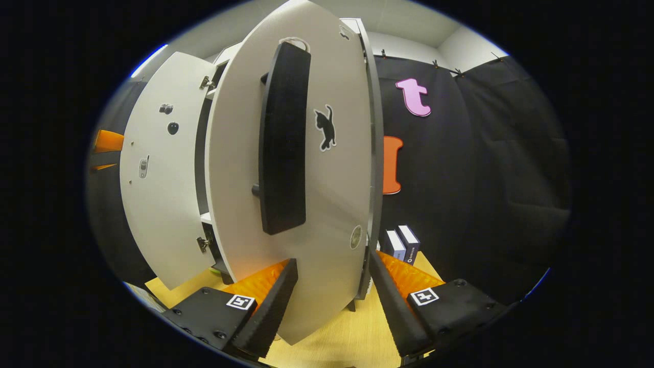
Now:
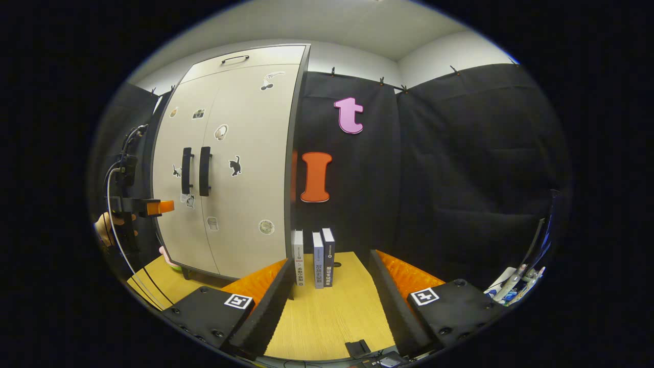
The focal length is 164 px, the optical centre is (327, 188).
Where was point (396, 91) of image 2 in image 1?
[452, 74]
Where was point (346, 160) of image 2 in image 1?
[417, 146]
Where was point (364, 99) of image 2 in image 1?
[424, 81]
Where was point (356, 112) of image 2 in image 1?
[421, 94]
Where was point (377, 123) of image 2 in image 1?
[444, 106]
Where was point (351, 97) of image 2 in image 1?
[412, 78]
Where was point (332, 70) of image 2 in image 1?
[382, 52]
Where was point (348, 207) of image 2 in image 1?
[422, 200]
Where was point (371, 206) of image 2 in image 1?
[445, 199]
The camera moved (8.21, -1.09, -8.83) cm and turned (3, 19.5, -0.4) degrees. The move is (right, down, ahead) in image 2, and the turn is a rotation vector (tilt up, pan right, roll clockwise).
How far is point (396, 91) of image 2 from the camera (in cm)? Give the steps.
Same point in image 1: (452, 74)
Lens distortion: too large to triangulate
Depth ≈ 94.9 cm
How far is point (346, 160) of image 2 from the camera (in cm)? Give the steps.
Same point in image 1: (417, 146)
Lens distortion: too large to triangulate
Depth ≈ 85.0 cm
